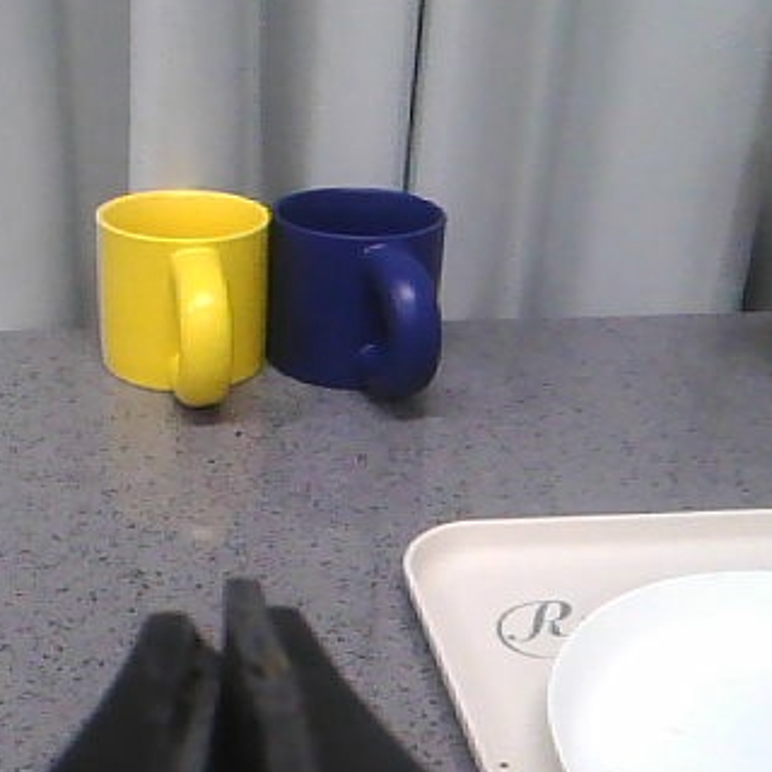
- direct distance the blue mug at (355, 254)–the yellow mug at (179, 254): 85 mm.
- the blue mug at (355, 254) distance to camera: 568 mm.
- width (the yellow mug at (179, 254)): 84 mm.
